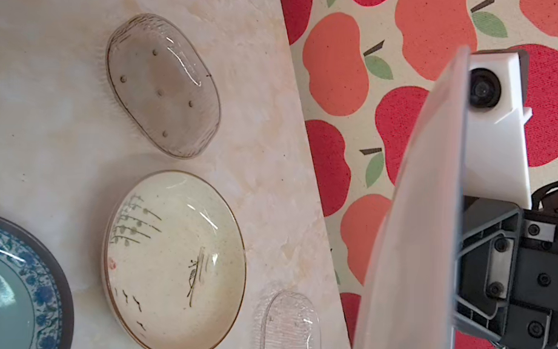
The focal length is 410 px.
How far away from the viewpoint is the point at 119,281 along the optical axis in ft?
1.288

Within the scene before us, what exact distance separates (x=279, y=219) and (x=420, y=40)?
15.46 inches

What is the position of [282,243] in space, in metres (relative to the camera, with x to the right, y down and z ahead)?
(0.009, 0.100, 0.629)

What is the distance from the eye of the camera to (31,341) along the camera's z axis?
0.329 m

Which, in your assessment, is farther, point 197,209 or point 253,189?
point 253,189

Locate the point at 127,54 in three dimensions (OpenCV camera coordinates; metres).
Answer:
(-0.156, -0.117, 0.470)

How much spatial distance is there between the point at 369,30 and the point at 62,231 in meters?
0.607

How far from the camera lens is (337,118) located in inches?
31.75

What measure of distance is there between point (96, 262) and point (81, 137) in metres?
0.108

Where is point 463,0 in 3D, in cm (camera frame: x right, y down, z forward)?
(31.9, -27.9, 67.0)

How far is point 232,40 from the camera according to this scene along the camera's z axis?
0.641 m

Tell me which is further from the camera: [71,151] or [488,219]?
[71,151]

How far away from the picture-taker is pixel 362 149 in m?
0.780

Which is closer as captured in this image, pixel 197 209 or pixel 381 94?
pixel 197 209

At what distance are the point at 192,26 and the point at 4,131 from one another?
0.283m

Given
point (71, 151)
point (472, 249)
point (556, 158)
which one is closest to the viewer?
point (472, 249)

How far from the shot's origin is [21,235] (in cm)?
33.2

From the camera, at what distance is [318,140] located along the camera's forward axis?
83.1cm

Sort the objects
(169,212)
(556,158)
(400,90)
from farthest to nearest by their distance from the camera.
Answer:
1. (400,90)
2. (556,158)
3. (169,212)

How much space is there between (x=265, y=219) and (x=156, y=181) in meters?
0.210

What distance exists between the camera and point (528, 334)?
0.185 metres

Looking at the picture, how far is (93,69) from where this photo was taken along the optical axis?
0.435 meters

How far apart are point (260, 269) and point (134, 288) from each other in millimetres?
201
